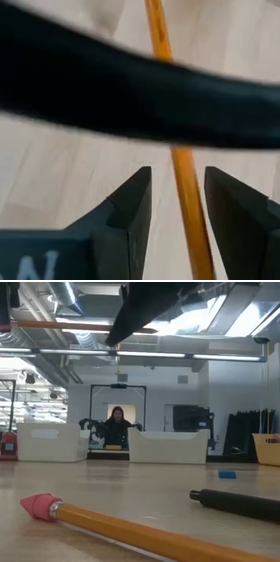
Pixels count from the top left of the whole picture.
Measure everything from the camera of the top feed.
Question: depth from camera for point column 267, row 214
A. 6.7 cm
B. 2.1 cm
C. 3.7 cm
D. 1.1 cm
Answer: A

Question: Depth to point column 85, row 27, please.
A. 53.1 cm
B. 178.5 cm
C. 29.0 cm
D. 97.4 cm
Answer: C

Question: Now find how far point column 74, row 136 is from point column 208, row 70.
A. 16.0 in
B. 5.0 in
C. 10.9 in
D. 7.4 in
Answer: D

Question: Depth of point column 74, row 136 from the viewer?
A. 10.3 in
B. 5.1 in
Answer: A

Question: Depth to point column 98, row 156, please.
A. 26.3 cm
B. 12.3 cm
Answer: A

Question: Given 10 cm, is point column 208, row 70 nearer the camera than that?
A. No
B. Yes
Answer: A

